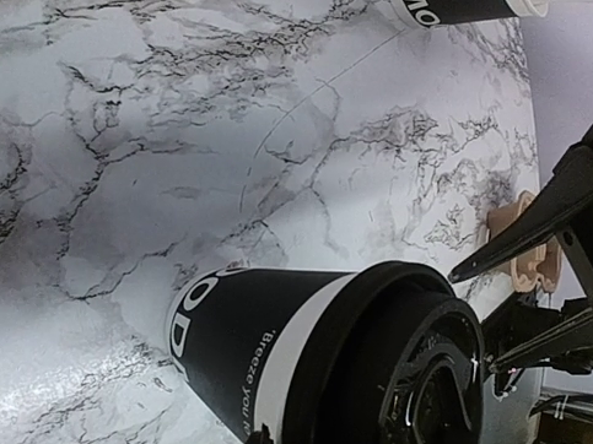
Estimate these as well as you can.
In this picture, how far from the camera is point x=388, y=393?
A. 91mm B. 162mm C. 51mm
A.
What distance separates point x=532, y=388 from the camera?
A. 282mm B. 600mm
B.
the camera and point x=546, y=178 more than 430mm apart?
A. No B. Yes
B.
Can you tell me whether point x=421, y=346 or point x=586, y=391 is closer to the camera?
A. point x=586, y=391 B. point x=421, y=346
B.
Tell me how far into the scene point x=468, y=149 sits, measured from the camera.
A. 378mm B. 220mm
A.
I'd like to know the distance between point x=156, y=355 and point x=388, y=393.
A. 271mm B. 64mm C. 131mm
C.
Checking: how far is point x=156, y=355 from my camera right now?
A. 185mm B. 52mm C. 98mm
A.
